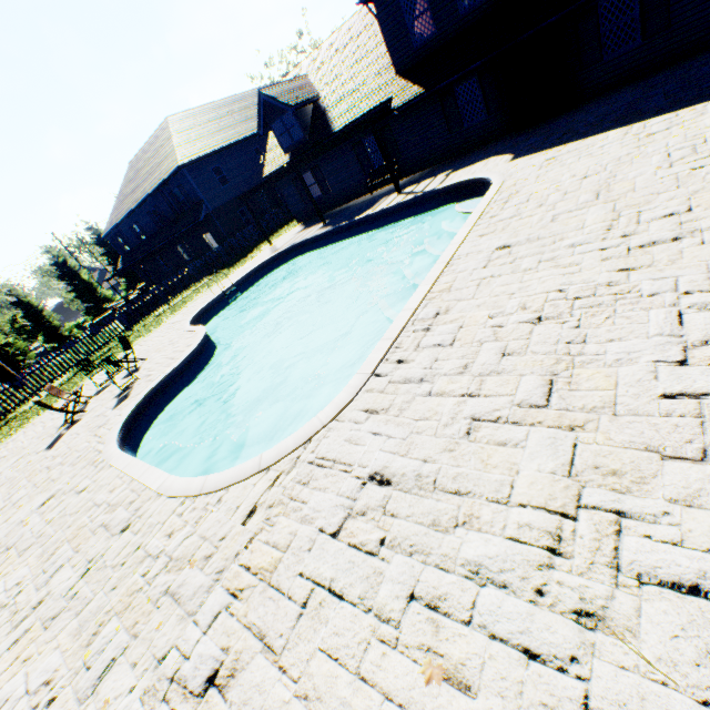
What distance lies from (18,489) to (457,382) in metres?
10.5

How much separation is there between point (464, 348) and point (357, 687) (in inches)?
140

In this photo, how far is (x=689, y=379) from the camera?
294 cm

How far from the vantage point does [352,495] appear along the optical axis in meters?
3.63

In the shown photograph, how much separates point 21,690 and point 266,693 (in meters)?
3.12

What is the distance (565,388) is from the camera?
345 centimetres

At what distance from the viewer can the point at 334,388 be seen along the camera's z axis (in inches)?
406

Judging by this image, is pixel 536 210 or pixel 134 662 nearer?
pixel 134 662

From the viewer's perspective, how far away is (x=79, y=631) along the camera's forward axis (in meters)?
3.90

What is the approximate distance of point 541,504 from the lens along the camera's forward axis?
107 inches

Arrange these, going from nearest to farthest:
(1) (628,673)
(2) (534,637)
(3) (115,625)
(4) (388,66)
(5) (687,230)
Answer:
(1) (628,673)
(2) (534,637)
(3) (115,625)
(5) (687,230)
(4) (388,66)

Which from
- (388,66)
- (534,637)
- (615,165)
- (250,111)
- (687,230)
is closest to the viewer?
(534,637)

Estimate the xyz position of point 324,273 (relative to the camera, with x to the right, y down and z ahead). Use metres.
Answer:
(-1.60, -4.29, 18.66)

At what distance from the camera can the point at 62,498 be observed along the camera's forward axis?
6.85 m

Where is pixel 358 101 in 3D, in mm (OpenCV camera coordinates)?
(191, -12474, 17469)

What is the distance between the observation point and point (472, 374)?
4.23 meters

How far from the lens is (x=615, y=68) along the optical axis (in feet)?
40.0

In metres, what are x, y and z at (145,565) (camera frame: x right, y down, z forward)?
(-2.50, 2.51, 4.25)

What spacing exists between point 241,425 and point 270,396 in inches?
50.8

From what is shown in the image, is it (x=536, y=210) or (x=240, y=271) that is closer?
(x=536, y=210)

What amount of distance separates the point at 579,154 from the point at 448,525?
972 centimetres

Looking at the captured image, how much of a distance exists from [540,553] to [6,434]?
778 inches

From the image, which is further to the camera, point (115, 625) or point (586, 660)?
point (115, 625)
